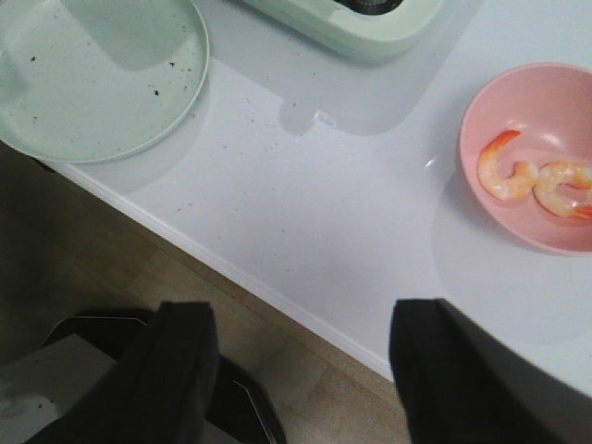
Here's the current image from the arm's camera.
[request] Please determine how far apart the surface at (228,305) and the surface at (52,130) are. Use centimeters. Number only.
[reply] 83.1
[request] Depth to the surface at (52,130), please. Use centimeters. Number only.
[reply] 35.9
[request] quick q: the surface at (228,305) farther from cam than the surface at (580,337)? Reply YES or NO.
[reply] YES
[request] What depth would a depth sensor at the camera report for the surface at (238,326) in centimeters? Number only.
[reply] 112.0
[request] Quick one: the surface at (37,388) nearer the lens than the surface at (567,330)? Reply YES or NO.
[reply] NO
[request] I'd like the distance from the camera to the surface at (462,349). Use centimeters. Number only.
[reply] 8.8
[request] Distance from the surface at (462,349) to the surface at (37,388) in centimeters? Number only.
[reply] 76.6
